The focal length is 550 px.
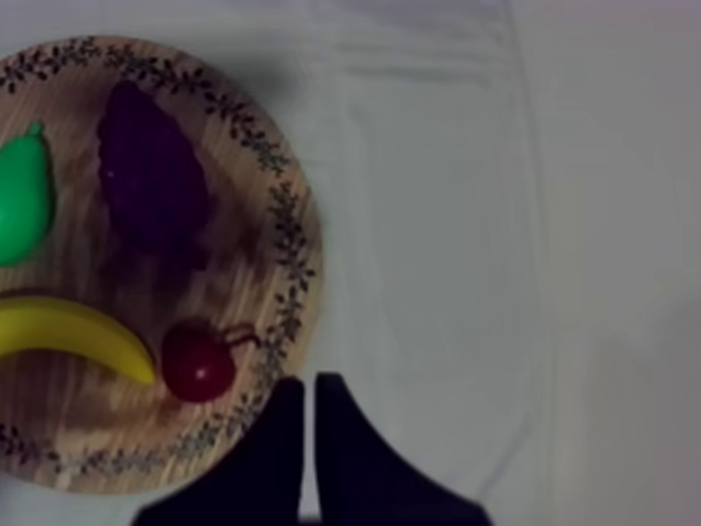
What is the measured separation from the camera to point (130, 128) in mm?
299

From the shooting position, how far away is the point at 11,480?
29.7cm

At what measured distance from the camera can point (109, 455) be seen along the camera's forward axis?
322mm

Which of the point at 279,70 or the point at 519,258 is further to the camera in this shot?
the point at 519,258

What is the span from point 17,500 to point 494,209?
0.445 meters

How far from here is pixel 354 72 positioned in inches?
15.80

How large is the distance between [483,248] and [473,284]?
0.107 feet

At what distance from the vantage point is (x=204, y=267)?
353 millimetres

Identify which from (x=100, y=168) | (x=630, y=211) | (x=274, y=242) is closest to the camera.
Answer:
(x=100, y=168)

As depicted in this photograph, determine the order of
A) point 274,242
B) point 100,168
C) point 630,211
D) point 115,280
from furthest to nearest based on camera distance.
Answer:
point 630,211, point 274,242, point 115,280, point 100,168

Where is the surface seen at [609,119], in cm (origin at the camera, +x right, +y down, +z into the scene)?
(22.9, -12.6, 43.0)

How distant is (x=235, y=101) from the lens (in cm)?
35.6

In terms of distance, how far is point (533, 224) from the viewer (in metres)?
0.485

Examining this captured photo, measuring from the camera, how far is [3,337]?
0.888 ft

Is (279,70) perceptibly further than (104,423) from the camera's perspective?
Yes

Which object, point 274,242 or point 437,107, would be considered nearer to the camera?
point 274,242

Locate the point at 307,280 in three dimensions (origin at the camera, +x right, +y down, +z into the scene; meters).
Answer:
(-0.030, 0.012, 0.379)

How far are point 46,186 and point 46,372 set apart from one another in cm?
12.1

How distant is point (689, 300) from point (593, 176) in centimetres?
14.1

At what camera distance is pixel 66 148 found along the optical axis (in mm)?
313

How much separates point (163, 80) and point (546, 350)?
0.410 m

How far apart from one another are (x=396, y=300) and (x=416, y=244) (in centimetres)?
4.7

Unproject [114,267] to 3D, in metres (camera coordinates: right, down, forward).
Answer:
(-0.153, 0.003, 0.330)
